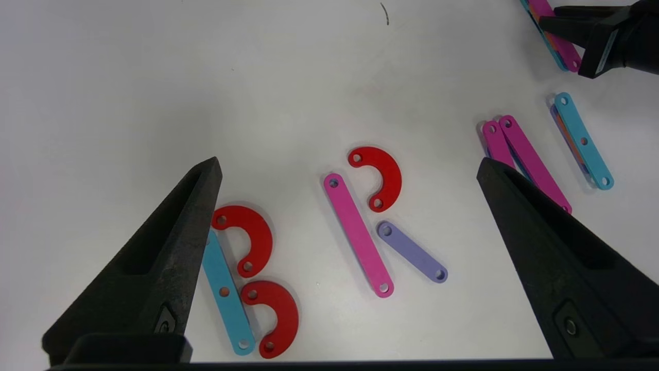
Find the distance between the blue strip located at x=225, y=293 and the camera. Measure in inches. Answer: 12.2 inches
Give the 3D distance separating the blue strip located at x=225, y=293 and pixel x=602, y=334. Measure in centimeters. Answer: 29.2 centimeters
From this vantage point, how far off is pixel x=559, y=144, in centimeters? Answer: 37.7 centimeters
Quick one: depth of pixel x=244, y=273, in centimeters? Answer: 31.3 centimeters
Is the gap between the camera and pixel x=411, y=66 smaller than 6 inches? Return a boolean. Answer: false
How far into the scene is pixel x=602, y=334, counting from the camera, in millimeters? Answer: 70 millimeters
